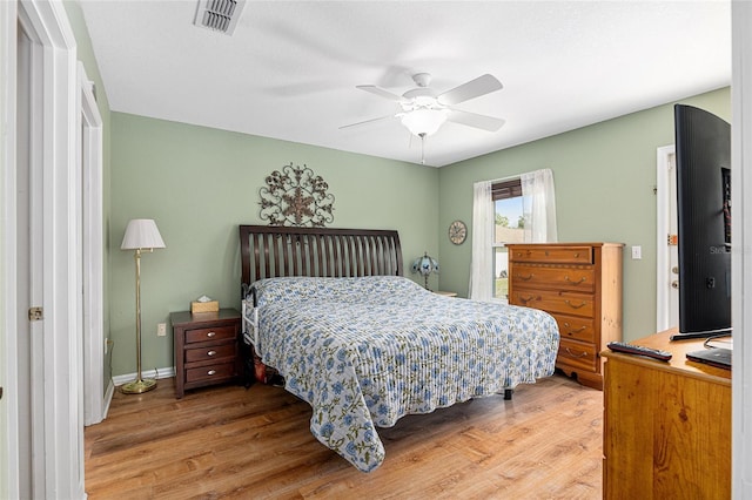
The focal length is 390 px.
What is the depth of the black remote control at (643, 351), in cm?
116.1
